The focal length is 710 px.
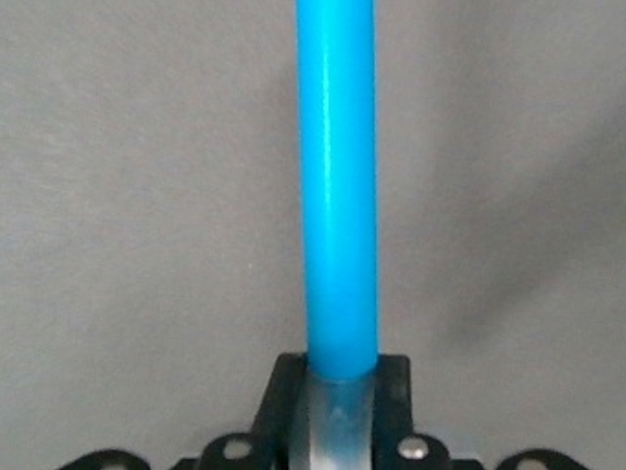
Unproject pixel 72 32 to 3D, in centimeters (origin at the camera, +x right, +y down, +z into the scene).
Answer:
(-7.0, -5.9, 20.7)

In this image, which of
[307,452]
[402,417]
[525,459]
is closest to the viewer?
[525,459]

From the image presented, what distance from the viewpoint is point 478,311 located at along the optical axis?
223mm

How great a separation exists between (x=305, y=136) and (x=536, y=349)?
0.411 feet

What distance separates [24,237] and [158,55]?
70 mm

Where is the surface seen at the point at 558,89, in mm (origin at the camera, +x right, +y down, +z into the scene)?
(73, -43, 203)

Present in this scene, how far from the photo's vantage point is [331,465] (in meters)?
0.16

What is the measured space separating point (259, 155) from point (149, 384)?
0.08 m

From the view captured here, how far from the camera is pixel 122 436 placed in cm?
24.0

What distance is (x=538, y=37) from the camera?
0.20 meters

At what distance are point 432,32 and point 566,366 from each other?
0.11 metres

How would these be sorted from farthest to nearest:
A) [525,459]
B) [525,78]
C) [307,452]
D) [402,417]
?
[525,78]
[307,452]
[402,417]
[525,459]

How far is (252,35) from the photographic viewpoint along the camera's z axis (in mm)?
204

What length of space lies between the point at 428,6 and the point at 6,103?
5.01 inches

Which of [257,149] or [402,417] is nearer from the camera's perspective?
[402,417]

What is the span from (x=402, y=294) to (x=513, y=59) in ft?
0.26

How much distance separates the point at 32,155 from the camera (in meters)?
0.22

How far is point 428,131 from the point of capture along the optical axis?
0.685 ft

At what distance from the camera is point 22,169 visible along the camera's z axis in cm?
21.9

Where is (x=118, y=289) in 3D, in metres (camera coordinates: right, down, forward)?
(-0.059, 0.016, 0.227)

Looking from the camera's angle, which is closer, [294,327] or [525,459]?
[525,459]

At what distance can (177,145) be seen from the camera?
0.21 m
